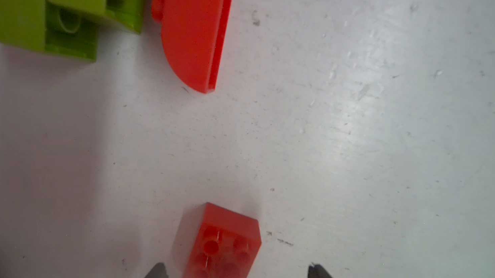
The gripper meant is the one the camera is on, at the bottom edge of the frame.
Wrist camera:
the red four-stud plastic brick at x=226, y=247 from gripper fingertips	18 millimetres
